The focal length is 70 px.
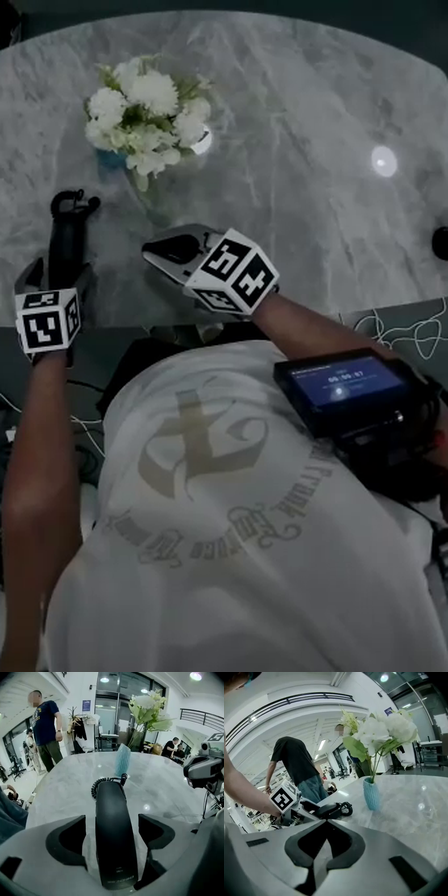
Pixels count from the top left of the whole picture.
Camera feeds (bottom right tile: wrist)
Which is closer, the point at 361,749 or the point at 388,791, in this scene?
the point at 361,749

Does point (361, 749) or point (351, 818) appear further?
point (351, 818)

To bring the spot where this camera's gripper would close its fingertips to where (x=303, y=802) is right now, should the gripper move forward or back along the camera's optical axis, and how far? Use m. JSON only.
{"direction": "forward", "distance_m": 0.135}

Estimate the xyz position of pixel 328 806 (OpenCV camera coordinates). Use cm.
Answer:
(-2.6, 8.7, 24.2)

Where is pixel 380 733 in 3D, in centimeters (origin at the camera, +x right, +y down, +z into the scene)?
(6.6, -7.3, 7.5)

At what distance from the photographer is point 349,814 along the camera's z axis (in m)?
0.253

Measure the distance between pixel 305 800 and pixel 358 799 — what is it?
10.41 inches

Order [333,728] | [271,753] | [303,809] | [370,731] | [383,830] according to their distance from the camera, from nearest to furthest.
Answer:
1. [370,731]
2. [383,830]
3. [303,809]
4. [271,753]
5. [333,728]

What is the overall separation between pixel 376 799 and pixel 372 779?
7.0cm

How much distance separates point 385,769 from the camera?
2.251 m

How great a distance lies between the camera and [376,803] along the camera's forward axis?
0.703ft

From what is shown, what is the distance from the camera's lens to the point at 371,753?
94 mm

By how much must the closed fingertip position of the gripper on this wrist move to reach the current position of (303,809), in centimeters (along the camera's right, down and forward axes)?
(-9.0, 3.2, 9.3)

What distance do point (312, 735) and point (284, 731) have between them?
4.183 feet

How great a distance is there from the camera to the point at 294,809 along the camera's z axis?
16.5 cm

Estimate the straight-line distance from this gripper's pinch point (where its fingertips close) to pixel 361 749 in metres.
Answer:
0.133

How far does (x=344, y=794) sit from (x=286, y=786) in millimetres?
372

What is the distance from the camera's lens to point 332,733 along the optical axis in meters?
2.867

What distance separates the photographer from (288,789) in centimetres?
16.0

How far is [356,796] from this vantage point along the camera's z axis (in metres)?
0.372

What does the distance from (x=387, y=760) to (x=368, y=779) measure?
289.8 cm

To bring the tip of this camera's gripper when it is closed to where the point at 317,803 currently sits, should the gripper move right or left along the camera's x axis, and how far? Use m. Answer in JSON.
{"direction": "left", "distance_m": 0.121}

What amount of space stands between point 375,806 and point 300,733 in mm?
2893

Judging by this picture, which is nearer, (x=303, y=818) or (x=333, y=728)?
(x=303, y=818)

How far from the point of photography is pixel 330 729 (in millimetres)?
2526

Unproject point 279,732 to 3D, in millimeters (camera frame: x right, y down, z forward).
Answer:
(-1593, -1540, 1240)

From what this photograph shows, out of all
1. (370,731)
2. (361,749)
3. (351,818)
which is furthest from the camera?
(351,818)
